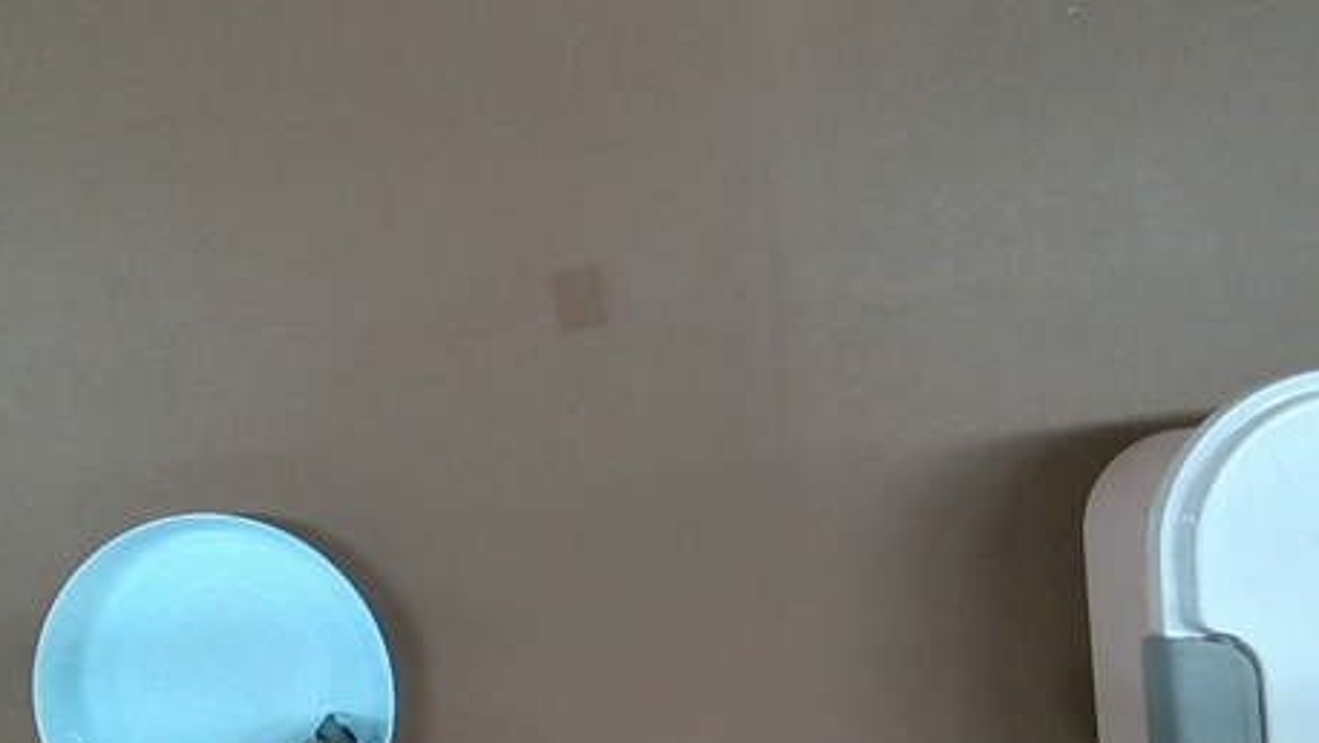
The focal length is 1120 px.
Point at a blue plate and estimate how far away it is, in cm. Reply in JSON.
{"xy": [203, 637], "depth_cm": 57.0}
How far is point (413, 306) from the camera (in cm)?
55.0
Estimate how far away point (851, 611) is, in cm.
54.7
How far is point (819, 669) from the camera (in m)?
0.550
